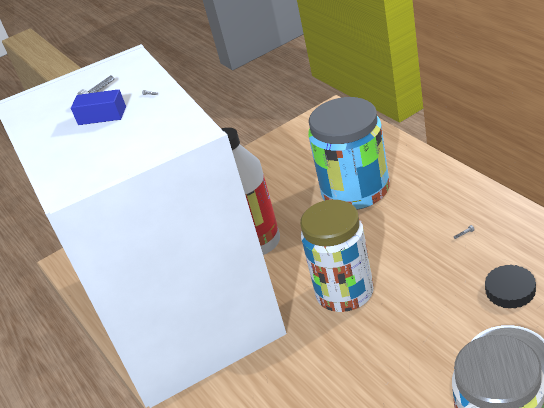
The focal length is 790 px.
Tell me the distance between the camera and the cap @ (510, 286). Answer in a sentence.
Along the camera's viewing axis, the cap @ (510, 286) is 81.6 centimetres out.
I want to know how far the jar @ (337, 255) is from the camera. Tell me briefly.
The camera is separated from the jar @ (337, 255) by 79.7 centimetres.
Which lies at a shorter distance from the camera: the surface at (190, 140) or the surface at (258, 63)? Answer in a sentence.
Comparing the surface at (190, 140) with the surface at (258, 63), the nearer to the camera is the surface at (190, 140).
Tell me how far it is between the jar @ (337, 255) and the surface at (231, 269). Answer in a sentence.
The distance of the jar @ (337, 255) from the surface at (231, 269) is about 11.0 centimetres.
Relative to the camera, is the surface at (207, 249) nearer than the surface at (274, 251)? (Y/N)
Y
Find the distance between the surface at (463, 361) and the camera. Answer in a sentence.
Judging by eye, the surface at (463, 361) is 62.9 centimetres from the camera.
how far between the cap @ (510, 286) and the surface at (274, 251)
Answer in a sentence.
A straight line from the cap @ (510, 286) to the surface at (274, 251) would be 28.8 centimetres long.
